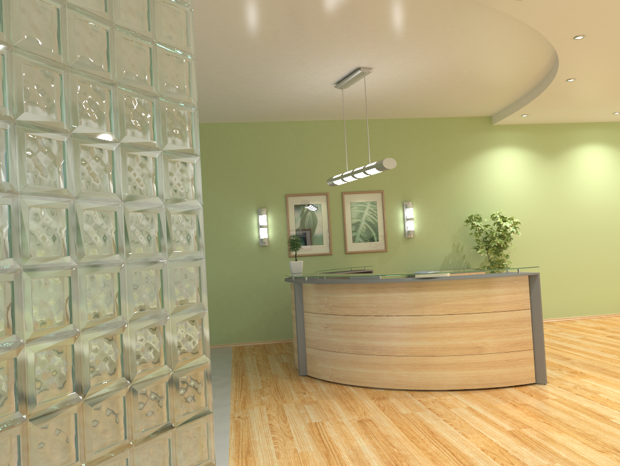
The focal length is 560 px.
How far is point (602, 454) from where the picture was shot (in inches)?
141

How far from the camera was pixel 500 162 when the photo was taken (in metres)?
9.37

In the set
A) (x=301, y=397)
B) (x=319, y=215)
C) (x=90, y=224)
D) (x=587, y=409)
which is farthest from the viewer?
(x=319, y=215)

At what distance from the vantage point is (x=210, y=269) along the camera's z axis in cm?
866

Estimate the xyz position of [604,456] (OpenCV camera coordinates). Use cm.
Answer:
(187, 142, 353)

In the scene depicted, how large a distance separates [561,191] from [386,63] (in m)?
4.75

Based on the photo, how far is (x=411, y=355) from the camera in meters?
5.39

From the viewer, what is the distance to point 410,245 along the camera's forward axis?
9.10 m

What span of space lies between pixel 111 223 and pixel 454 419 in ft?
11.6

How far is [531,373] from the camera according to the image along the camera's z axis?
5369 mm

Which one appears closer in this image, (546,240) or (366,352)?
(366,352)

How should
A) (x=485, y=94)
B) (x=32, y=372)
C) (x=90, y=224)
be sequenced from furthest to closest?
(x=485, y=94) → (x=90, y=224) → (x=32, y=372)

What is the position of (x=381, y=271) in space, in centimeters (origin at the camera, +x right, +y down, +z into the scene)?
(115, 63, 901)

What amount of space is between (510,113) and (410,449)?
6380 millimetres

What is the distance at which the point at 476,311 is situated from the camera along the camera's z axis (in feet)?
17.4

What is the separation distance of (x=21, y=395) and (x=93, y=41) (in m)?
1.09

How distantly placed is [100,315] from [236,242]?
7003 mm

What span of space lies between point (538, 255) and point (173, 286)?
8.55 meters

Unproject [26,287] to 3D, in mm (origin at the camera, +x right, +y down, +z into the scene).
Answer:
(-763, 146, 1499)

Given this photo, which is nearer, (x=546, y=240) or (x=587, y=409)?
(x=587, y=409)

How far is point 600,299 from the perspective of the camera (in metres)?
9.51

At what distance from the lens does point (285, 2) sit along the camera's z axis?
15.4ft

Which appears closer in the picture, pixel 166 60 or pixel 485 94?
pixel 166 60
